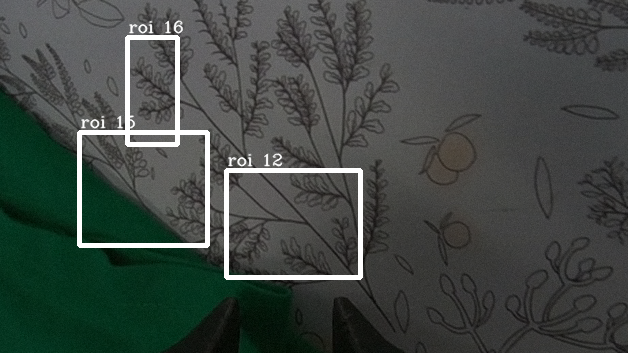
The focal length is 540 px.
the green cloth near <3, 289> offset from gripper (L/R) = 4.4in to the left
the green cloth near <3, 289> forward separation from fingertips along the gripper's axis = 1.5in
